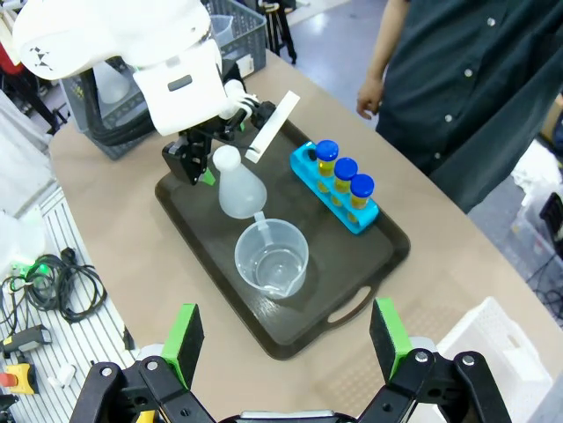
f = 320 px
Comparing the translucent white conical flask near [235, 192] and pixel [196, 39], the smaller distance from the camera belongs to pixel [196, 39].
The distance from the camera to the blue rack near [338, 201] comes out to 52.4cm.
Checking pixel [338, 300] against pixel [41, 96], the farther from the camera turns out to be pixel [41, 96].
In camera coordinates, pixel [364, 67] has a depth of 192.4cm.
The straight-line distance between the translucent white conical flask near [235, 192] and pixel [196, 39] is 28.0cm.
